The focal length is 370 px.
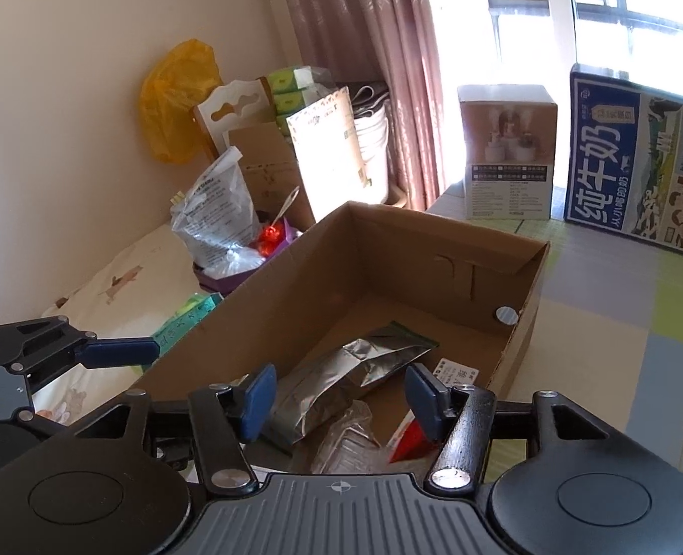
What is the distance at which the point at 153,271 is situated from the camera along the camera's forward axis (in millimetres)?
1197

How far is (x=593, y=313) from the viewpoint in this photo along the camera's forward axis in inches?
13.90

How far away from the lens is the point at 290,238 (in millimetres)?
1061

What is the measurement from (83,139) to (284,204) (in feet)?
2.926

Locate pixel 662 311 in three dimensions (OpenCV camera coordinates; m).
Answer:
(0.379, 0.040, 0.321)

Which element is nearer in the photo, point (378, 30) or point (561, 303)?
point (561, 303)

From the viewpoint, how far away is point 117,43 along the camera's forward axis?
1.081 metres

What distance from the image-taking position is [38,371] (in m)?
0.146

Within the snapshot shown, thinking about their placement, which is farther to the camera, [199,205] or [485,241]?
[199,205]

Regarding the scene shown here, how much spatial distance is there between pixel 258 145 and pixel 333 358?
89.4 centimetres

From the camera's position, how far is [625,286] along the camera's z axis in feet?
1.203

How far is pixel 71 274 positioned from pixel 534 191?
5.145 ft

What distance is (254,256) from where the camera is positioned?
0.996m

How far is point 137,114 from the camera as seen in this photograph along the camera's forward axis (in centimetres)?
126.7

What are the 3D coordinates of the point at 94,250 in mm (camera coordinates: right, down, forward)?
(-1008, -113, 1293)

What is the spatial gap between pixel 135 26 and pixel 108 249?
3.119ft

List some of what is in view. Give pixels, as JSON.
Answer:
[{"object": "crinkled clear wrapper", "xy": [347, 440]}]

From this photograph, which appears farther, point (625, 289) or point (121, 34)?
point (121, 34)
